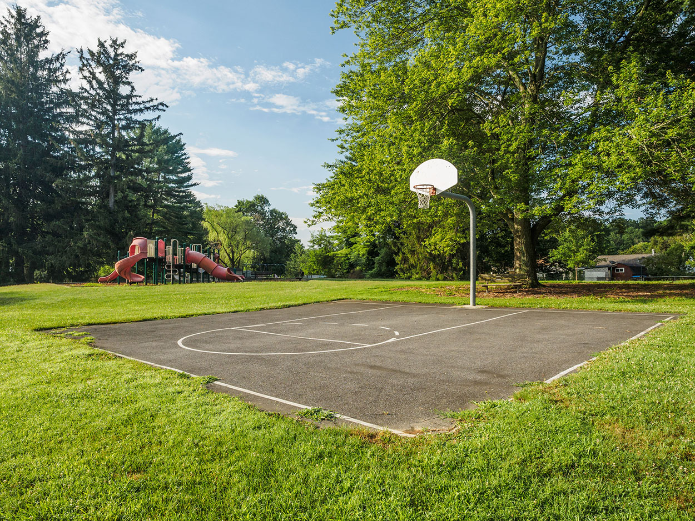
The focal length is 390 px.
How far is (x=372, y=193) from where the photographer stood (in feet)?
63.7

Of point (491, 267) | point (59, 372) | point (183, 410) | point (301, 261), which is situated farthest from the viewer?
point (301, 261)

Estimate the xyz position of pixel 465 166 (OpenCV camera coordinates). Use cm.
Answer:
(501, -397, 1638)

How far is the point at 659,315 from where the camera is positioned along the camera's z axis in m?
11.3

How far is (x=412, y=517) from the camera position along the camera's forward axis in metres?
2.32

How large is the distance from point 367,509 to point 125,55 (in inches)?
2280

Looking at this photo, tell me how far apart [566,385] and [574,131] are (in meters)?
15.5

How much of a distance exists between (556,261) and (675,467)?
48.5 meters

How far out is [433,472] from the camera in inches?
111

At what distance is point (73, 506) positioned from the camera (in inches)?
96.7

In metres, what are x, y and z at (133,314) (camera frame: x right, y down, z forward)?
(-7.49, 1.88, 13.54)

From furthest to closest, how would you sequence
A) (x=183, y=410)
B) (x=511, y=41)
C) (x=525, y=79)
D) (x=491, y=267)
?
1. (x=491, y=267)
2. (x=525, y=79)
3. (x=511, y=41)
4. (x=183, y=410)

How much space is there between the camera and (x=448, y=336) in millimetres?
8578

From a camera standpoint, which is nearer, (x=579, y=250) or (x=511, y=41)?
(x=511, y=41)

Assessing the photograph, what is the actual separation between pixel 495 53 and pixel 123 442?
18.6m

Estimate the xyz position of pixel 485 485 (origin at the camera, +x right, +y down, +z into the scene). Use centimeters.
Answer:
(93, 152, 261)

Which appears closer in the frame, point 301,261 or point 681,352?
point 681,352

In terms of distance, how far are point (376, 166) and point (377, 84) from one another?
4360 mm

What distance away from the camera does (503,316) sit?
12.0 m

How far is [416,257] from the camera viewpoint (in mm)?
36594

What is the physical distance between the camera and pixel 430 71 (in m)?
17.1

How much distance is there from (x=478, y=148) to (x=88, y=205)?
4565cm

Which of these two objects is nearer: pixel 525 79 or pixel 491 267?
pixel 525 79
